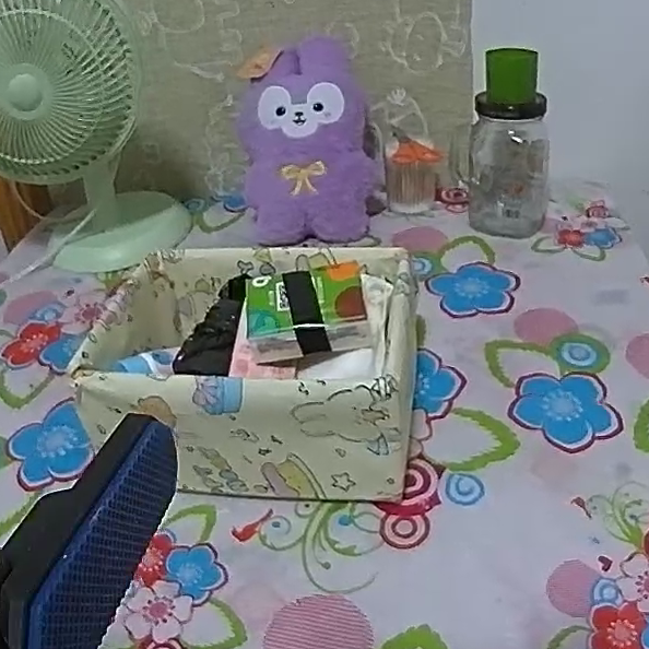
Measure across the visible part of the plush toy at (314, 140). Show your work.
Real size ≈ 12.4 cm
Edges: (245, 148), (363, 135)
Size in pixels = sqrt((363 - 245)^2 + (148 - 135)^2) = 119 px
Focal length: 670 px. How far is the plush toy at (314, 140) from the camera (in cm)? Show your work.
Depth = focal length * real size / size in pixels = 670 * 12.4 / 119 = 69.8 cm
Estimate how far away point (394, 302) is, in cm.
41.5
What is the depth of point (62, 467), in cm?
40.8
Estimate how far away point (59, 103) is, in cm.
53.5
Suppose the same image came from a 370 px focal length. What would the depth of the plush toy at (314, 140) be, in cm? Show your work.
Depth = focal length * real size / size in pixels = 370 * 12.4 / 119 = 38.6 cm
